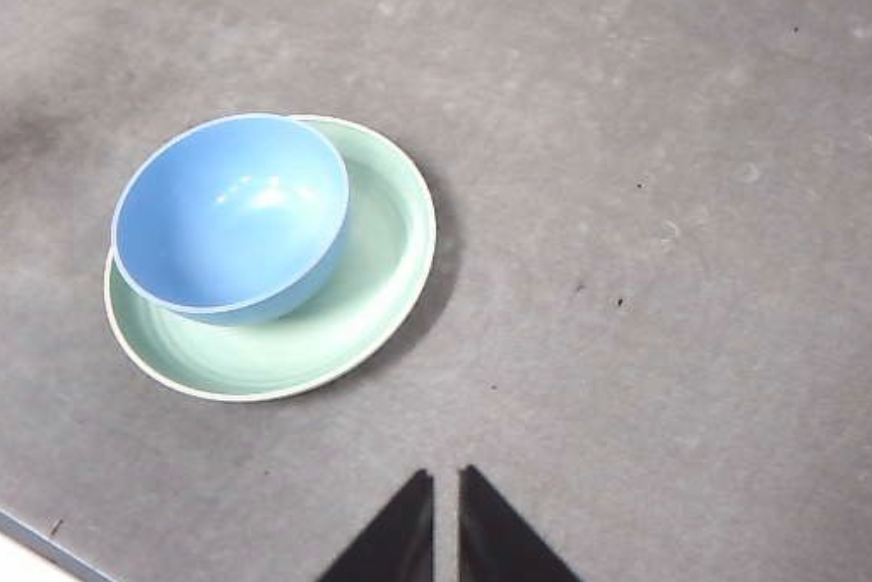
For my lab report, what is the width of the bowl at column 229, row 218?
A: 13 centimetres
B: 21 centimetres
A
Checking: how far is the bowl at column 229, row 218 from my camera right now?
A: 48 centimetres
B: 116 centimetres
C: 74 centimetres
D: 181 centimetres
A
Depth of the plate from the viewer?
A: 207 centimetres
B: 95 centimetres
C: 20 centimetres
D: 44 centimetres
D
